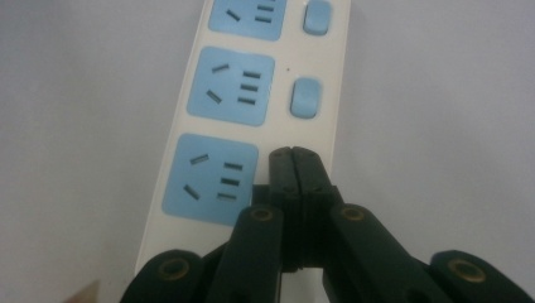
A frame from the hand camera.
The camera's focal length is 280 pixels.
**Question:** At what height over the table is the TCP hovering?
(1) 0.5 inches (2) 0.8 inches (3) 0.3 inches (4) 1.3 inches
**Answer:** 4

